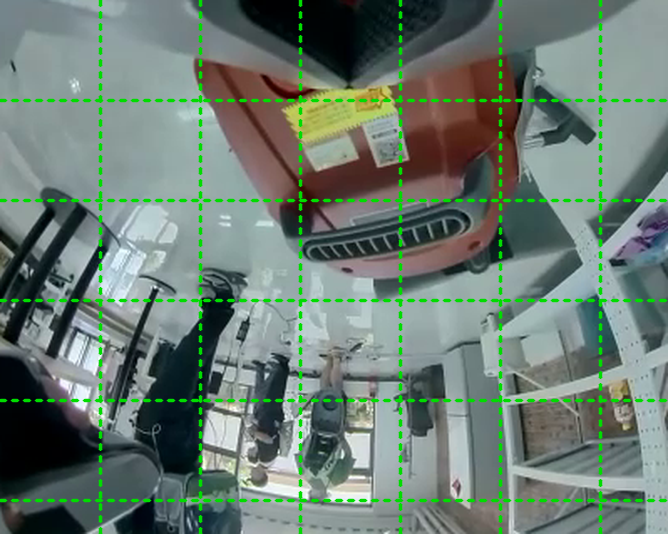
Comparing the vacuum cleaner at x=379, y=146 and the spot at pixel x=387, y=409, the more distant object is the spot at pixel x=387, y=409.
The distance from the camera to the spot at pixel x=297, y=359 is 3.44 meters.
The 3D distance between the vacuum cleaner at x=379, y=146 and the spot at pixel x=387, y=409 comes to 5.25 meters.
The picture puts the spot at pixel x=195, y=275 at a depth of 1.38 meters.
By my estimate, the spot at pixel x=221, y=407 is 4.91 meters from the camera.
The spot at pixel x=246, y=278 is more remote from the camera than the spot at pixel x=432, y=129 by 1.20 meters.
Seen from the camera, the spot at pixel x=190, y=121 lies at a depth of 0.53 meters.
